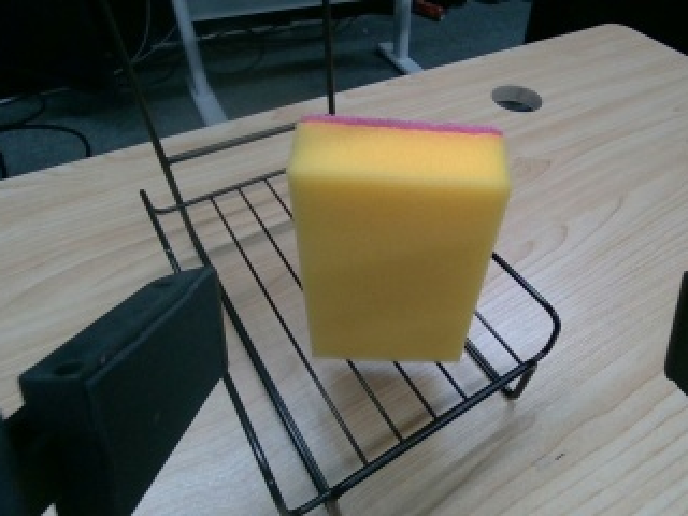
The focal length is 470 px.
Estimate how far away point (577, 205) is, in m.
0.357
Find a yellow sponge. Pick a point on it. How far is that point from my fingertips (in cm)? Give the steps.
Where the fingertips would meet: at (437, 289), depth ≈ 11.4 cm
Yellow sponge: at (398, 183), depth ≈ 14.5 cm
Forward = object depth - fingertip depth = 14.5 - 11.4 = 3.1 cm
Right of the fingertips ≈ -0.9 cm
Down from the fingertips ≈ -3.1 cm
Total distance = √(forward² + right² + down²) = √(3.1² + (-0.9)² + (-3.1)²) = 4.5 cm
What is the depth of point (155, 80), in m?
1.676
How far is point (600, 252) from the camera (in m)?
0.325
